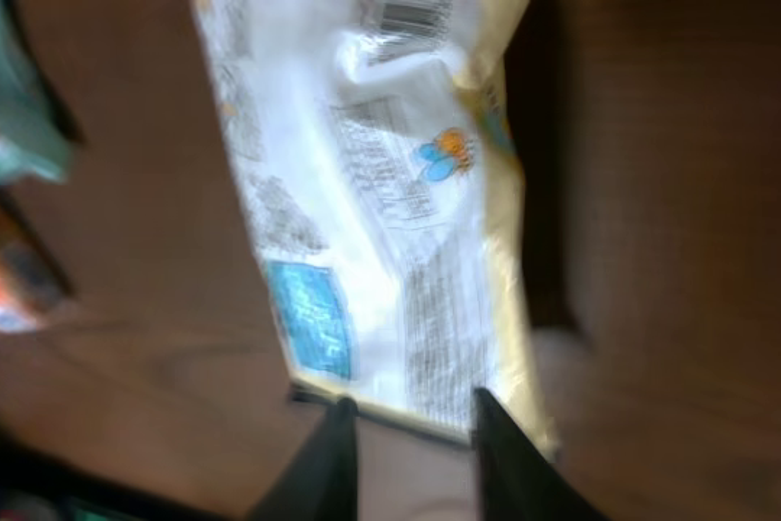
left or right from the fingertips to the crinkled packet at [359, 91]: left
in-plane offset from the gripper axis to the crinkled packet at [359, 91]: left: 0.014 m, up: 0.058 m
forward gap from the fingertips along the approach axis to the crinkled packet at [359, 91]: 0.083 m
